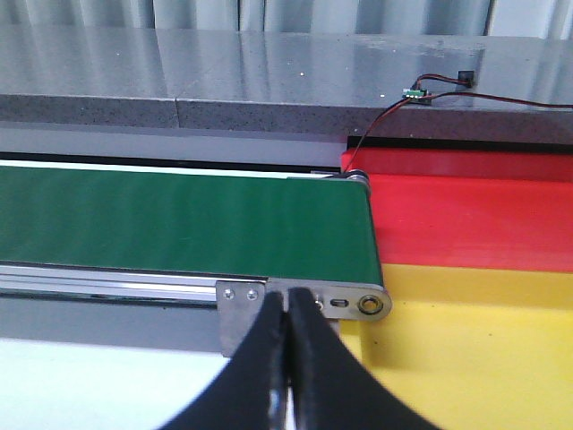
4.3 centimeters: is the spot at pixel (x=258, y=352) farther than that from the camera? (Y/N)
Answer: Y
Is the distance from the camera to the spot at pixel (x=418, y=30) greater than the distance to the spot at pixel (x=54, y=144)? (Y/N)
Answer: Y
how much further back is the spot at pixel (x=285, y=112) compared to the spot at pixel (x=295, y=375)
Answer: The spot at pixel (x=285, y=112) is farther by 46.0 centimeters.
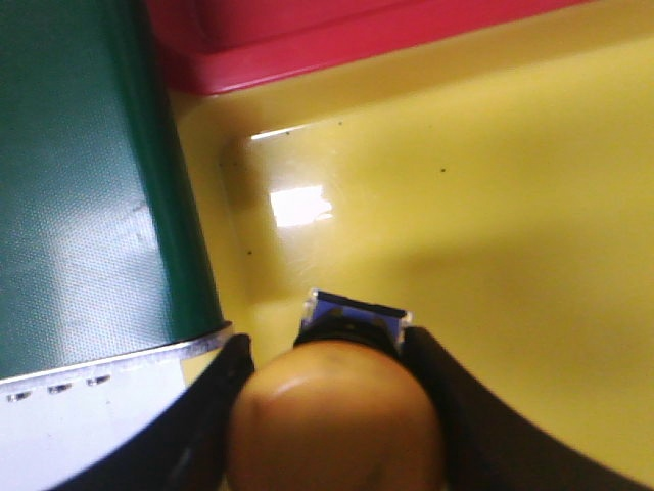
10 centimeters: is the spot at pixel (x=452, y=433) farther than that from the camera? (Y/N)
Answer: N
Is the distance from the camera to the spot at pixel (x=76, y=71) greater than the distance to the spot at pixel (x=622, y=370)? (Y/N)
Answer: N
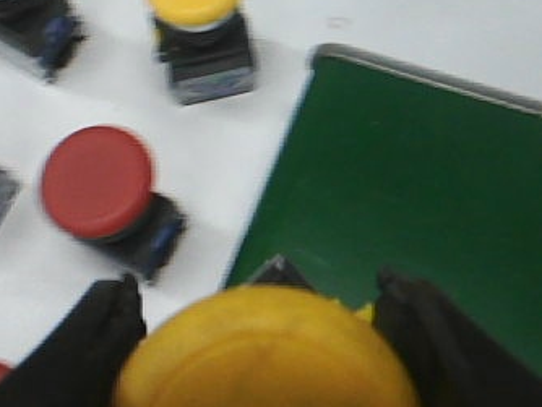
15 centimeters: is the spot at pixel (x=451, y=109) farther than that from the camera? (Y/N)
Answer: Y
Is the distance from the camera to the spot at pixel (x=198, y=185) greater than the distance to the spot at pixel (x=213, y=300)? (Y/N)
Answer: Y
